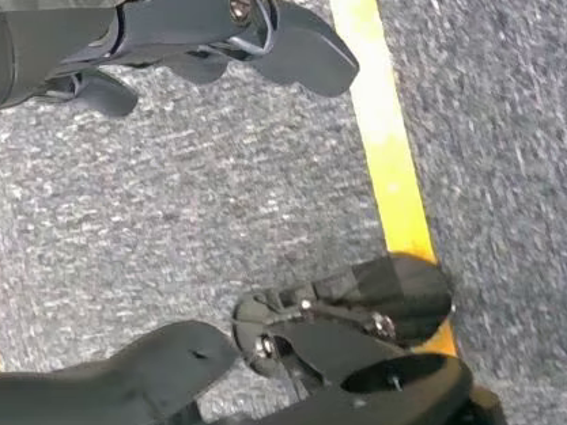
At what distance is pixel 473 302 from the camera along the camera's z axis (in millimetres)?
187

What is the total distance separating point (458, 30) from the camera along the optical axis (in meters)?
0.182

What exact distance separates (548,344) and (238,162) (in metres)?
0.109

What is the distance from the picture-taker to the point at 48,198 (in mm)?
223

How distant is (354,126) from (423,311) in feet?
0.200

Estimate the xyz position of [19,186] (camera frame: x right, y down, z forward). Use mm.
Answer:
(-107, -11, 226)

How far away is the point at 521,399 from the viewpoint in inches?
7.31

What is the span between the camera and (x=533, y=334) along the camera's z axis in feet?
0.601

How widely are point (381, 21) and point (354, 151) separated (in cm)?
4.1

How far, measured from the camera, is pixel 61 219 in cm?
22.2

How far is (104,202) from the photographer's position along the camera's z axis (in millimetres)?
217

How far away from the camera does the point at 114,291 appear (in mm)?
219

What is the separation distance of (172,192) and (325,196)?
55 mm

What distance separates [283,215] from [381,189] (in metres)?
0.033

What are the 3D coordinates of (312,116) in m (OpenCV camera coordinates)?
(0.009, -0.031, 0.195)

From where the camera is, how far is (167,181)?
209 millimetres

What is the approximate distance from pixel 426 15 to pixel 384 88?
0.024m

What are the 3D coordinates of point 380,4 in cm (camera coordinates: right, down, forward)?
(2.9, -6.5, 18.8)
